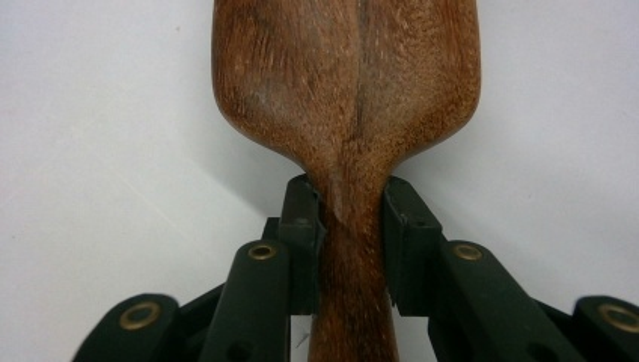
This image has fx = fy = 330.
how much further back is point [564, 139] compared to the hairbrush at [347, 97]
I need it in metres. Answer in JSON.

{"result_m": 0.049}

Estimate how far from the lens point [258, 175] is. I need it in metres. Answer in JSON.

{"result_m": 0.123}

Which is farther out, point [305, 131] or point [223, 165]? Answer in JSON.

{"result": "point [223, 165]"}

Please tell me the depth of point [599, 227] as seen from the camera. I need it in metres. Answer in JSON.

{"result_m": 0.115}

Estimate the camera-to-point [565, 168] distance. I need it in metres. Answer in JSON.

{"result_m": 0.121}

